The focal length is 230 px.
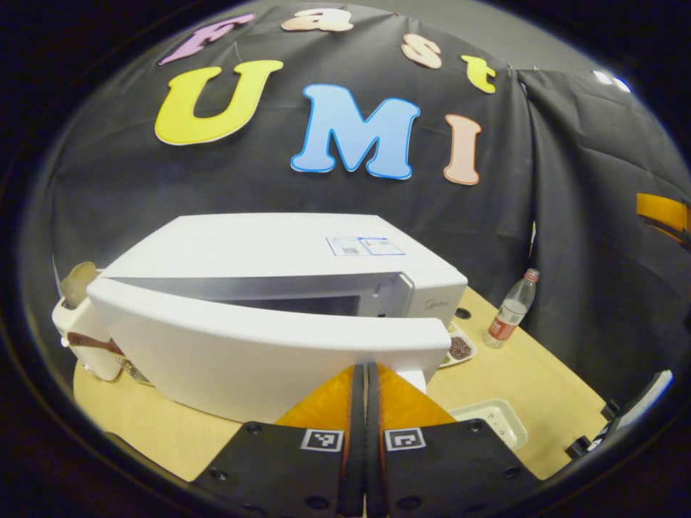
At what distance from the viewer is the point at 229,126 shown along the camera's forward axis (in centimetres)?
41.0

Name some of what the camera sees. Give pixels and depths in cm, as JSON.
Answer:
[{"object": "ajar microwave door", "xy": [263, 350], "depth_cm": 11.7}]

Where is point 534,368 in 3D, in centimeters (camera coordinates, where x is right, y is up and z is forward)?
(44.2, -29.8, 34.5)

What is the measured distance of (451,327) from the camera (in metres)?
0.514

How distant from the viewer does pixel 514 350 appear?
1.374 feet

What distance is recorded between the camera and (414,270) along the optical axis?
22.9 cm

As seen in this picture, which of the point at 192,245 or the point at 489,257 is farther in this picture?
the point at 489,257

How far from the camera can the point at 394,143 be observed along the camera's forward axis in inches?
21.73

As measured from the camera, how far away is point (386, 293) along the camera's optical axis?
237 mm

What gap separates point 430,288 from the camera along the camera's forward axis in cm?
21.5

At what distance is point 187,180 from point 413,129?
0.619 metres

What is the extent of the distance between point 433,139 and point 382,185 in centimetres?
24.5

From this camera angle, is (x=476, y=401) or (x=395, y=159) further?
(x=395, y=159)

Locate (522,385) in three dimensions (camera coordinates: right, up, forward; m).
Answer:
(0.372, -0.311, 0.306)

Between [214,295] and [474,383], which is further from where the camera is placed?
[474,383]

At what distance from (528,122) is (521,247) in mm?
635

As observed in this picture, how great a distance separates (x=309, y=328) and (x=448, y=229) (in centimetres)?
71.7

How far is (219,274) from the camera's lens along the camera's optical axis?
0.179 meters
